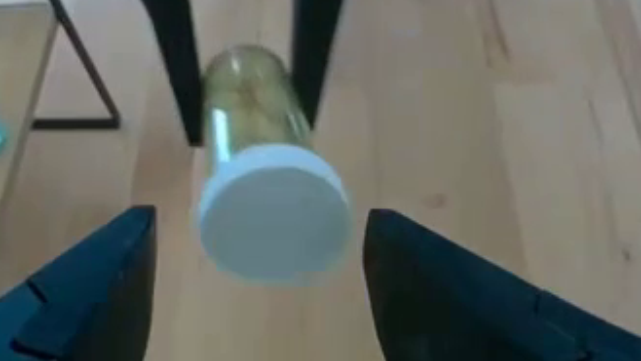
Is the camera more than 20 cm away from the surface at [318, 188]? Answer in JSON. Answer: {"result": false}
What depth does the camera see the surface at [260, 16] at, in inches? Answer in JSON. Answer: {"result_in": 22.5}
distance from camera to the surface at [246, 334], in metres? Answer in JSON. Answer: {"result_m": 0.436}
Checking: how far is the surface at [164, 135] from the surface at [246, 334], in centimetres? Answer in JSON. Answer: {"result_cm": 17.8}
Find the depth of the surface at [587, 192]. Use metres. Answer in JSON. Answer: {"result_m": 0.488}
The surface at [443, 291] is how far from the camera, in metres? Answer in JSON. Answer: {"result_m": 0.082}
